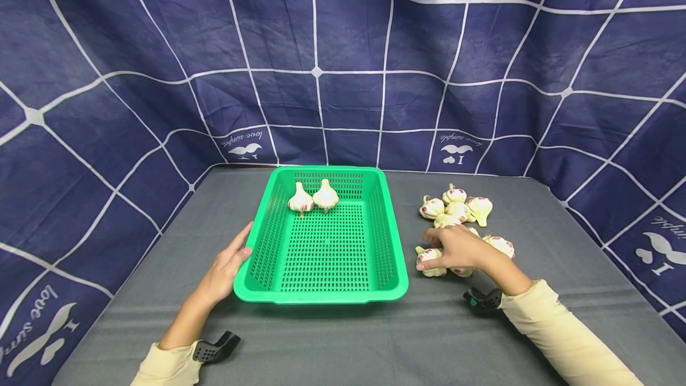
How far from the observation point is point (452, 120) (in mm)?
631

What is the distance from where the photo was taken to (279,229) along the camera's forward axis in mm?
540

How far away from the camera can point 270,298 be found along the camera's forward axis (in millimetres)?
356

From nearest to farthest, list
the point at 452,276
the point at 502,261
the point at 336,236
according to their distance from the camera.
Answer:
the point at 502,261
the point at 452,276
the point at 336,236

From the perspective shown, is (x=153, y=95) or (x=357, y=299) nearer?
(x=357, y=299)

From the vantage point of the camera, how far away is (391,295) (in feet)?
1.213

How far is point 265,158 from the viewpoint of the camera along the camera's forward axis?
0.737 m

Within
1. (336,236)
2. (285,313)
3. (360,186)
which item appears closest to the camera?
(285,313)

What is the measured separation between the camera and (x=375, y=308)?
0.447 m

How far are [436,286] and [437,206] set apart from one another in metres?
0.198

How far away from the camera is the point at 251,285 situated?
38.3 cm

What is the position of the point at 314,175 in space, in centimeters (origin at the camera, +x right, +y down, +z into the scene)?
(-8.0, -4.7, 60.5)

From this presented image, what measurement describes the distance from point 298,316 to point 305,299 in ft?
0.347

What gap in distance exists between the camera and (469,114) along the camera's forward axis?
0.600 meters

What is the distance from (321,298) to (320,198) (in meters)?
0.274

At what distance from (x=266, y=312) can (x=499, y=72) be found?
0.729 metres

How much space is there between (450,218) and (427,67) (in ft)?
1.224

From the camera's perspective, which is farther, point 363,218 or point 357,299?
point 363,218

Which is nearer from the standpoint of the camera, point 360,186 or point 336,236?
point 336,236

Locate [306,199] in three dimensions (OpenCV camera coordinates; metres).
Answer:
(-0.097, 0.018, 0.582)

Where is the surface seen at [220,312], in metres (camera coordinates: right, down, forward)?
(-0.224, 0.235, 0.435)

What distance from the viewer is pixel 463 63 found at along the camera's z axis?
1.633 feet

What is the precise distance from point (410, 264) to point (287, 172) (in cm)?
36.1
